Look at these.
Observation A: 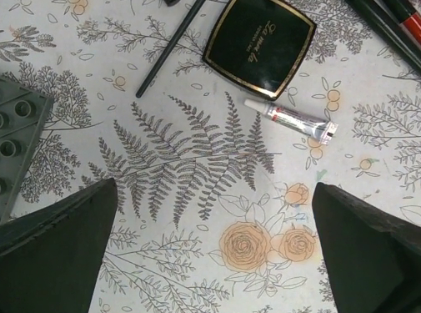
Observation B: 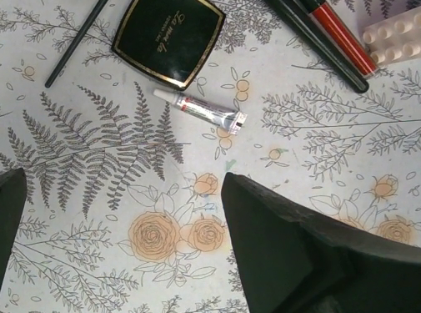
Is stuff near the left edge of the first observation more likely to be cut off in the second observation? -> yes
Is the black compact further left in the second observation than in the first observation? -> yes
